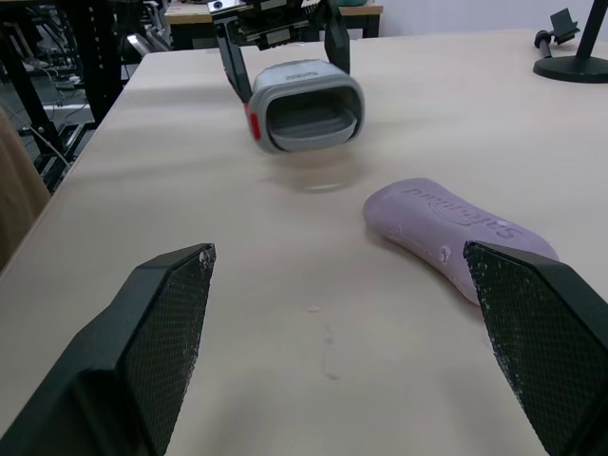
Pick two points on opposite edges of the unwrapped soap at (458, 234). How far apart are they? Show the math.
Real size ≈ 3.6 cm
Edges: (435, 268), (478, 207)
Apparent size = sqrt((478 - 435)^2 + (268 - 207)^2) = 75 px
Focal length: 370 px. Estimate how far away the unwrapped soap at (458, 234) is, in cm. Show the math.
Distance = focal length * real size / apparent size = 370 * 3.6 / 75 = 17.8 cm
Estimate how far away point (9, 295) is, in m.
0.185
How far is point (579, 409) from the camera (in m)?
0.062
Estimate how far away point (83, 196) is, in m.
0.264
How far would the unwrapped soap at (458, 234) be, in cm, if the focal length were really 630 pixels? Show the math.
Distance = focal length * real size / apparent size = 630 * 3.6 / 75 = 30.2 cm
